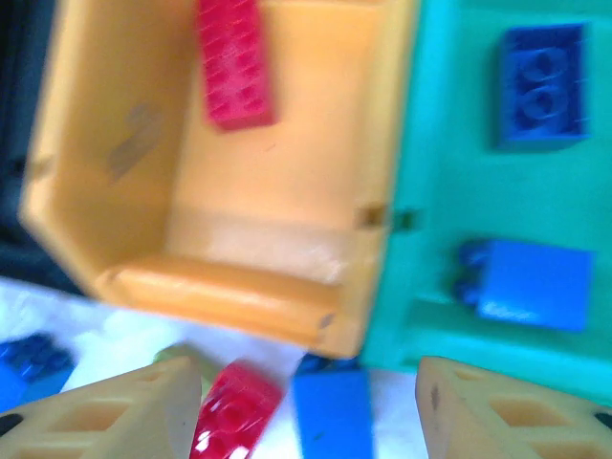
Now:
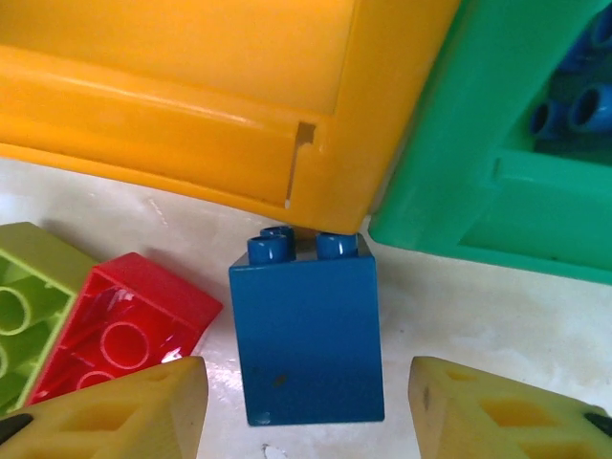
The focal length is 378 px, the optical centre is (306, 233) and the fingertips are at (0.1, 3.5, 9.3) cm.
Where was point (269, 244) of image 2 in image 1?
[309, 361]
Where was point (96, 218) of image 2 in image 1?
[213, 338]
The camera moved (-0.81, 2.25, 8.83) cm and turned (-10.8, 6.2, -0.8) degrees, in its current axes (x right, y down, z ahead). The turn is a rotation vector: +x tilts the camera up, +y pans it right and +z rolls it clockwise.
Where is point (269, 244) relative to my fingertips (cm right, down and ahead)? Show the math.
Same point in image 1: (309, 361)
Lens distortion: small
Corrected for the turn = (309, 361) rotated by (10.8, -6.2, 0.8) degrees = (267, 286)
Parallax in y = 286 - 244 = 42 px
Pixels from centre = 286 - 233 = 53 px
Depth = (focal length * move down - pixels from centre * move ahead) / parallax = (378 * 2.25 - 53 * 8.83) / 42 = (850.5 - 467.99) / 42 = 382.51 / 42 = 9.1 cm
Right of the camera = (x - centre x) * depth / focal length = (269 - 306) * 9.1 / 378 = -0.9 cm
Down from the camera = (y - centre y) * depth / focal length = (244 - 233) * 9.1 / 378 = 0.3 cm
Offset = (right, down, depth) - fingertips = (-0.9, 0.3, 9.1) - (0.1, 3.5, 9.3) = (-1.0, -3.2, -0.2) cm
Between the fingers? no
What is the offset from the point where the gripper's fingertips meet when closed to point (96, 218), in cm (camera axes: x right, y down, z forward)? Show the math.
Same point in image 1: (213, 338)
Lens distortion: small
Corrected for the turn = (213, 338) rotated by (10.8, -6.2, 0.8) degrees = (171, 265)
Parallax in x = 171 - 96 = 75 px
Pixels from centre = 171 - 306 = -135 px
Depth = (focal length * move right - pixels from centre * move ahead) / parallax = (378 * (-0.81) - (-135) * 8.83) / 75 = (-306.18 - (-1192.05)) / 75 = 885.87 / 75 = 11.8 cm
Right of the camera = (x - centre x) * depth / focal length = (96 - 306) * 11.8 / 378 = -6.6 cm
Down from the camera = (y - centre y) * depth / focal length = (218 - 233) * 11.8 / 378 = -0.5 cm
Offset = (right, down, depth) - fingertips = (-6.6, -0.5, 11.8) - (0.1, 3.5, 9.3) = (-6.7, -4.0, 2.5) cm
Between the fingers? no
